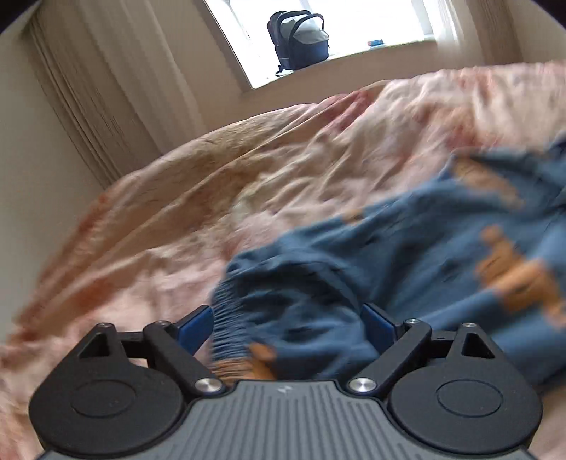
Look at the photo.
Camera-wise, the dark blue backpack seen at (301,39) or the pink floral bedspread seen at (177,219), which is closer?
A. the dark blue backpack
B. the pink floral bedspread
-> B
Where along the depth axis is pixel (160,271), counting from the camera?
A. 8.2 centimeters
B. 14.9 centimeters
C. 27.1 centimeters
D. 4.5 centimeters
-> C
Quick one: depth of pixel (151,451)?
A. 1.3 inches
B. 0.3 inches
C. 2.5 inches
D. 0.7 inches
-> A
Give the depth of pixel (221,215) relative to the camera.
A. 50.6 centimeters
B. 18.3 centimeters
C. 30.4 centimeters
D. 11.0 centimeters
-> C
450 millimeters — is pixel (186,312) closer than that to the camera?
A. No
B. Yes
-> B
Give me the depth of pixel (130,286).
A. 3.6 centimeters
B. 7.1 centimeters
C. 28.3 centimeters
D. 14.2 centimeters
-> C
